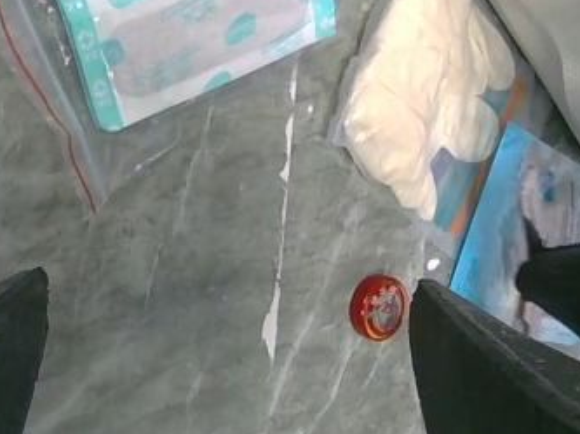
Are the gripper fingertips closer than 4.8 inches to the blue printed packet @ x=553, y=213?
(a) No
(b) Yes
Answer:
a
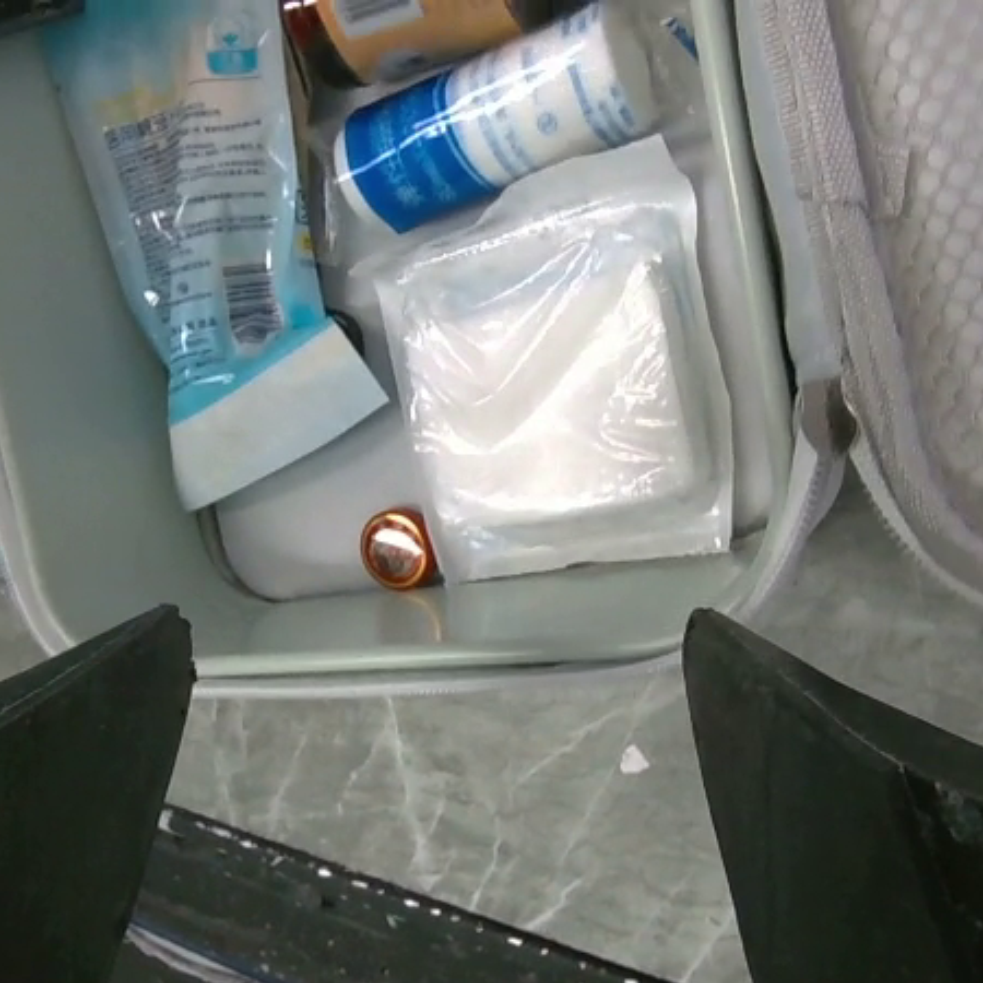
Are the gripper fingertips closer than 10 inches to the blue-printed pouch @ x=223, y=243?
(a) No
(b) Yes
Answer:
b
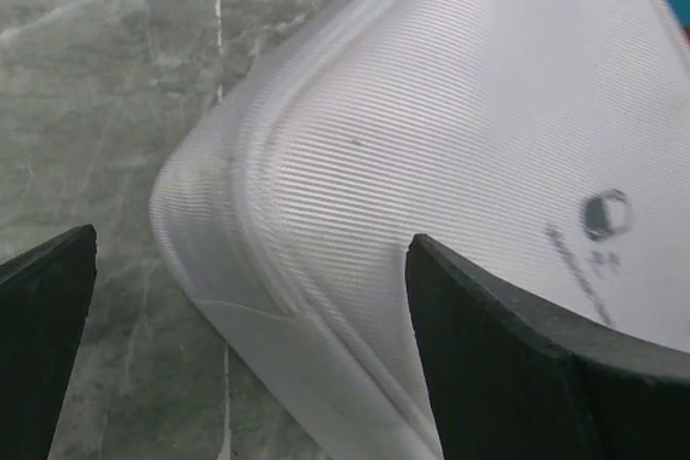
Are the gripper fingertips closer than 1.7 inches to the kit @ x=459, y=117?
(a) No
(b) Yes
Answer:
a
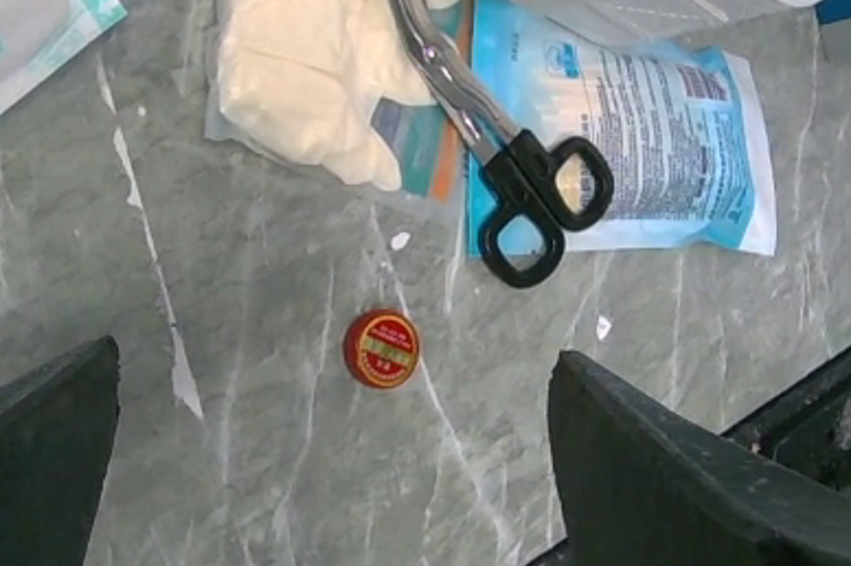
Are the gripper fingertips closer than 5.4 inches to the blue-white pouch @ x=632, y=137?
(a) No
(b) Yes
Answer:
a
